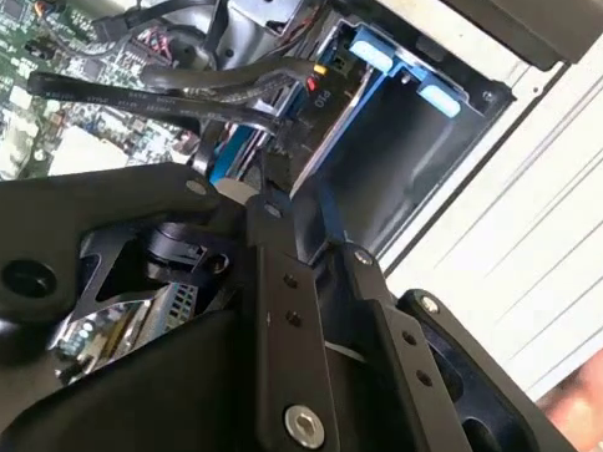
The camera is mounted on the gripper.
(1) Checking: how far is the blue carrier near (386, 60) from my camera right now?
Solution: Roughly 0.178 m from the viewpoint.
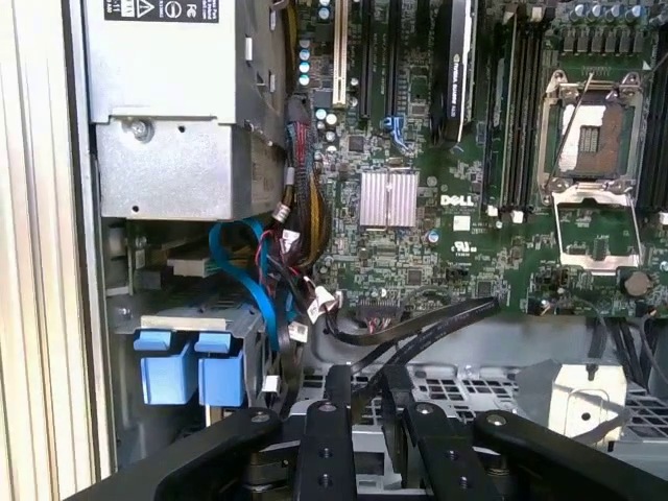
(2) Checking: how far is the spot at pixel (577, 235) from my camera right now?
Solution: Roughly 0.329 m from the viewpoint.
